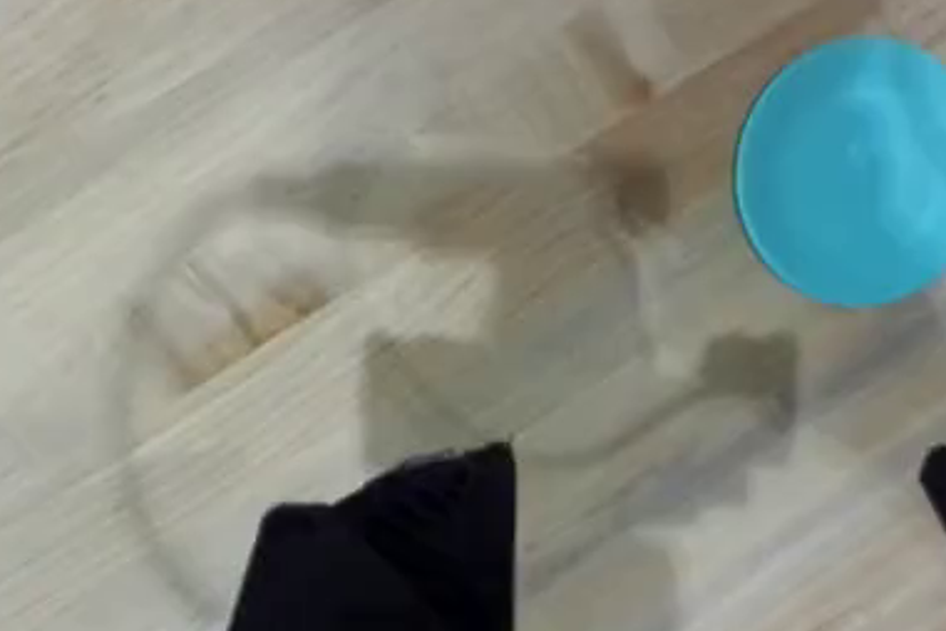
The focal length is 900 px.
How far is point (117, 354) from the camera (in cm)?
37.8
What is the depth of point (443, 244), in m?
0.387
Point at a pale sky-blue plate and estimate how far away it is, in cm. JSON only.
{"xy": [862, 165], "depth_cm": 39.6}
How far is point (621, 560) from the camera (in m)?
0.412
